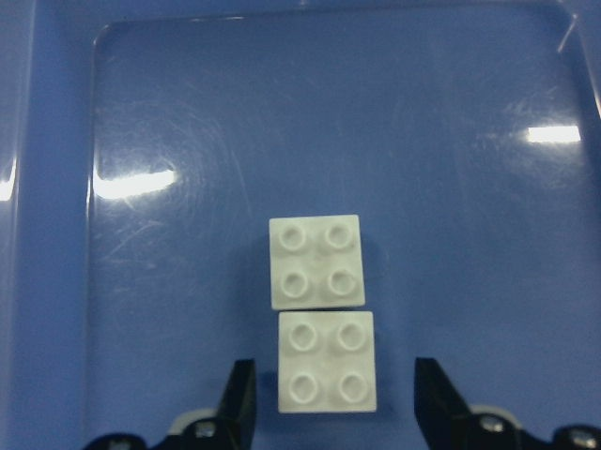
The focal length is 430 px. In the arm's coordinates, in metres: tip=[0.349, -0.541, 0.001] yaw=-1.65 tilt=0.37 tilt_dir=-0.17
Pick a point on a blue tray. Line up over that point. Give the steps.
Blue tray: at (435, 121)
Where the gripper would land: (335, 384)
Gap right in the picture ~ 0.046 m
Gap up in the picture ~ 0.105 m
Picture right, in the arm's axes = (cos(yaw), sin(yaw)) = (cos(-1.65), sin(-1.65)) = (-0.079, -0.997)
Picture up, in the arm's axes = (-sin(yaw), cos(yaw)) = (0.997, -0.079)
Move = gap right * picture right + gap up * picture up = 0.046 * (-0.079, -0.997) + 0.105 * (0.997, -0.079) = (0.101, -0.054) m
Goal = tip + move = (0.349, -0.541) + (0.101, -0.054) = (0.450, -0.595) m
Length of the move = sqrt(0.101**2 + (-0.054)**2) = 0.115 m
Lined up to begin with (within 0.02 m)? 0.115 >= 0.02, so no
